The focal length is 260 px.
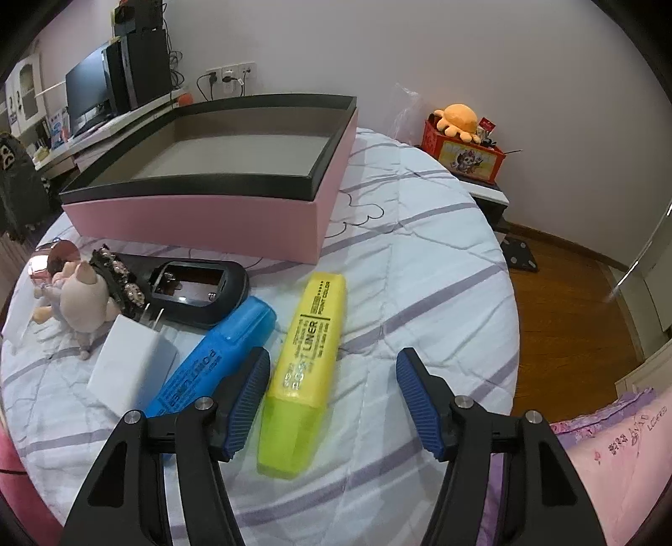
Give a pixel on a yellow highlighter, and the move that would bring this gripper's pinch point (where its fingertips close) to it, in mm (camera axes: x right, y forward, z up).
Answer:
[305,369], offset (-12, -24, 2)

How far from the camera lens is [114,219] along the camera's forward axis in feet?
0.506

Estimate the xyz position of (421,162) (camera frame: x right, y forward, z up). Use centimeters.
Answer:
(10.3, 26.0, 14.4)

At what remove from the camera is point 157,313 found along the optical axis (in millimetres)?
128

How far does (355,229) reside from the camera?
183mm

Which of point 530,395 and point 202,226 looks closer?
point 202,226

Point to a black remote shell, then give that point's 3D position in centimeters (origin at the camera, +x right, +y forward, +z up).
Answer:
[198,290], at (-7.9, 13.8, -0.1)

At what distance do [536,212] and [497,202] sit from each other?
2.346 feet

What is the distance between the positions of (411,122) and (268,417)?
3.794 feet

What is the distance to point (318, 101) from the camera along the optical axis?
0.864 ft

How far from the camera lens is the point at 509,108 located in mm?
770

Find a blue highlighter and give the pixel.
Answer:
[210,357]

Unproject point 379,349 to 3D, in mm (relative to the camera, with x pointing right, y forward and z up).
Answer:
(24, 127, -31)

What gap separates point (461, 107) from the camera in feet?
2.386

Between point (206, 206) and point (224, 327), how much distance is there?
0.075 meters

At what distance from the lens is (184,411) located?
6.6 cm

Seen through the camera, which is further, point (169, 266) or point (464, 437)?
point (169, 266)

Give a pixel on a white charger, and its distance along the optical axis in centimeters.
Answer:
(130, 365), 9.5 centimeters

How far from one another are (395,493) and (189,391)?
101mm

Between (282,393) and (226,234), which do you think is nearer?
(282,393)

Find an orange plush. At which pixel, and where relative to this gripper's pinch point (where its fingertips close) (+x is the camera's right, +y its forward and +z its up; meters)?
[459,119], offset (0.489, 0.619, 0.682)

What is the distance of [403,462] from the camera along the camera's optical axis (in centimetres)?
9.1
